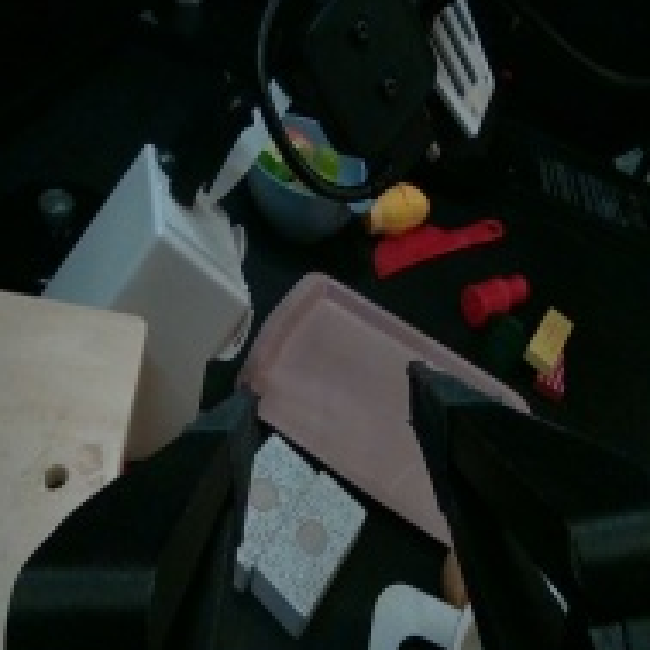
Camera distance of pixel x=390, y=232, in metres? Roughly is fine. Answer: About 0.56 m.
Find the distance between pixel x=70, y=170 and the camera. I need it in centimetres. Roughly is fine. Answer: 50 cm, roughly.
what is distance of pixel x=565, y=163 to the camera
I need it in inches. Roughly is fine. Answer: It's about 31 in away.
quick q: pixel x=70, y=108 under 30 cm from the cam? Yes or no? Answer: No
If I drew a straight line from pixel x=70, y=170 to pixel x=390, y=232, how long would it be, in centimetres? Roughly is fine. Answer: Roughly 31 cm in a straight line.
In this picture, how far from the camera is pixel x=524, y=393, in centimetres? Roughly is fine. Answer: It's about 48 cm away.
